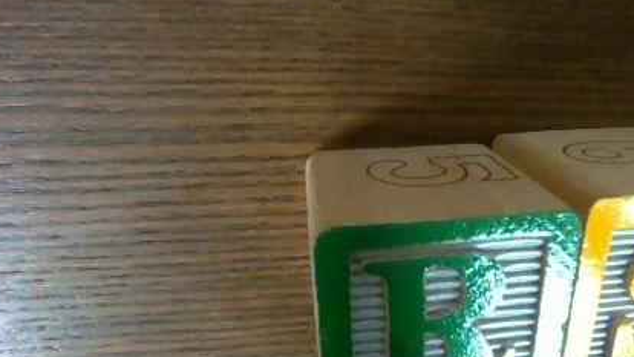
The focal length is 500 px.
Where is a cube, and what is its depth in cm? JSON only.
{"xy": [444, 239], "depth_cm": 5.4}
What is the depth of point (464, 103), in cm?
8.0
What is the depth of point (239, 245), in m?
0.083
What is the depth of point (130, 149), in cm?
7.4
